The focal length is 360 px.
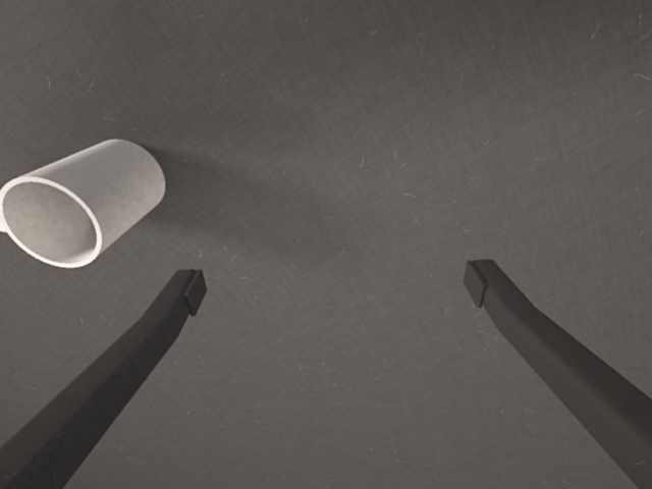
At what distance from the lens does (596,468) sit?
1.608 ft

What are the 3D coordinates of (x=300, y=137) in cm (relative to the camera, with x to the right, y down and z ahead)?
(-2.1, -8.7, 29.2)

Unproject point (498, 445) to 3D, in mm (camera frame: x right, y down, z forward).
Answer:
(230, 268, 478)

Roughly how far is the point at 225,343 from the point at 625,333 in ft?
1.403

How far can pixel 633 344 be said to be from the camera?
1.244ft

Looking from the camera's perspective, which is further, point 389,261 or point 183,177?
point 389,261

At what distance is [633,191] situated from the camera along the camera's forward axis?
11.73 inches

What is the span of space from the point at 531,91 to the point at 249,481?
0.625 m

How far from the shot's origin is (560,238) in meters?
0.323

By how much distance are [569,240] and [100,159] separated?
0.393m

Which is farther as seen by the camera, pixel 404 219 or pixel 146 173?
pixel 404 219

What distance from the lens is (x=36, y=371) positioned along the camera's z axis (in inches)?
17.95

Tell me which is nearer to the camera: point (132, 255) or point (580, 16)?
point (580, 16)

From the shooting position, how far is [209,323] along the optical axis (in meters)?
0.398

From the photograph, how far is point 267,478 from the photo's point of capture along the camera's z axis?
550 mm

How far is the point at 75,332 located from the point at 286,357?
24.7cm

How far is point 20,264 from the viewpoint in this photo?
0.372 metres
